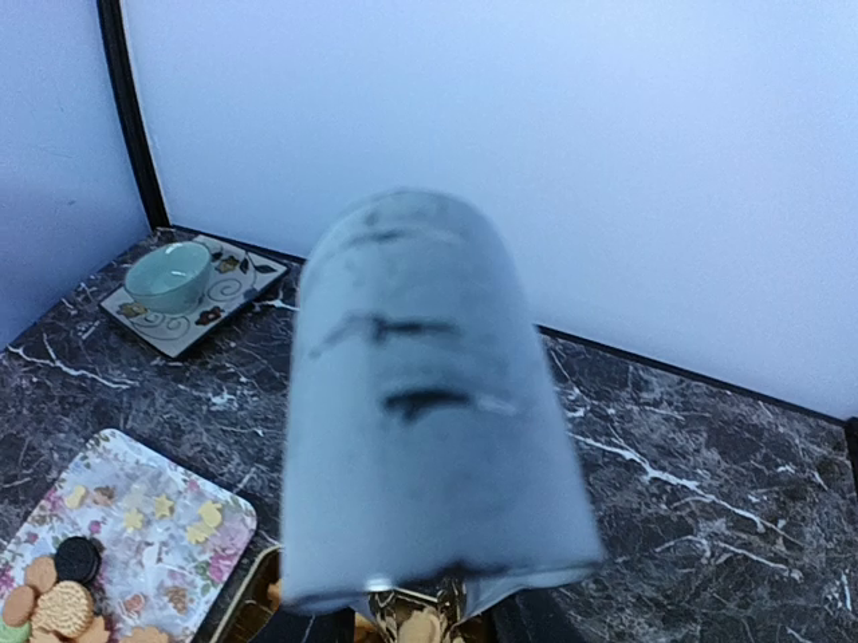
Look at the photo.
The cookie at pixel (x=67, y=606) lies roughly 35 centimeters from the fingertips.
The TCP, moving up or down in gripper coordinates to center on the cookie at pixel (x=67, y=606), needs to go 22 centimeters down.
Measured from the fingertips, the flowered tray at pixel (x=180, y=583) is 5 centimeters away.
